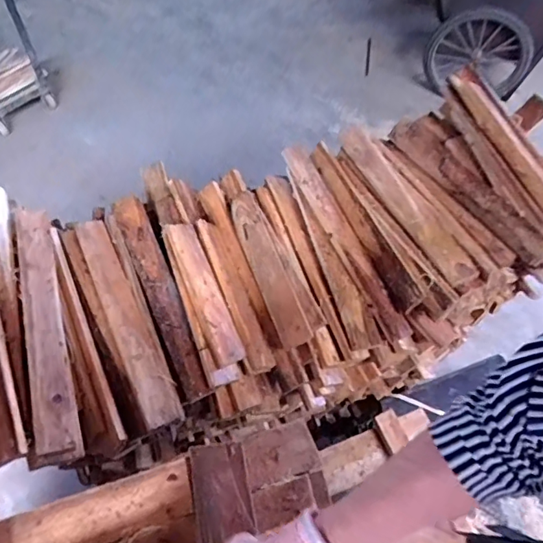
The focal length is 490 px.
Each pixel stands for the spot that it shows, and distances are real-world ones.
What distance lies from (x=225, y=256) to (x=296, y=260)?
0.520 feet

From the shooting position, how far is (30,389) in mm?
844

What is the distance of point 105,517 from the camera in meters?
0.566

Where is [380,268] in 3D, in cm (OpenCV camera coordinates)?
(24.3, -0.6, 108.6)

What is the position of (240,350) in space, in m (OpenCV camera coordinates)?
(-0.062, 0.158, 0.976)

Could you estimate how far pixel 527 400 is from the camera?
1.116 ft

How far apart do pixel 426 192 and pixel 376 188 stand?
11.6 cm

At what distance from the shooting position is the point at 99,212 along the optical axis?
3.949 feet

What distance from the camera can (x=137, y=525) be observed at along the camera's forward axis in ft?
1.857

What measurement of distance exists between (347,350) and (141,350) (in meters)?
0.418

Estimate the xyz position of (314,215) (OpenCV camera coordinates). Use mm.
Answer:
(102, -133, 1157)

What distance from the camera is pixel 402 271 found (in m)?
1.049

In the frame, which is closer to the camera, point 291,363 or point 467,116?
point 291,363

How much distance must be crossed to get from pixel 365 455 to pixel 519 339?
1521mm

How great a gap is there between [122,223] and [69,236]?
121 millimetres

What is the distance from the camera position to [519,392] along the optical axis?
345mm

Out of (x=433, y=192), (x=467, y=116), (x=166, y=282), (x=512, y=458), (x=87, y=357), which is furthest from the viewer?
(x=467, y=116)

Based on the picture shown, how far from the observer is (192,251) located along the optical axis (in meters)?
1.051

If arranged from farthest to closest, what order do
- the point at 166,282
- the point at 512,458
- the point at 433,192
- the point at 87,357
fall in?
the point at 433,192 > the point at 166,282 > the point at 87,357 > the point at 512,458

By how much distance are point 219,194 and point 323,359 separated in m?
0.469

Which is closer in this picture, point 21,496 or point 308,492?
point 308,492

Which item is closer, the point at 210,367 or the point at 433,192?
the point at 210,367

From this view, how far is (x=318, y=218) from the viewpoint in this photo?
1151mm
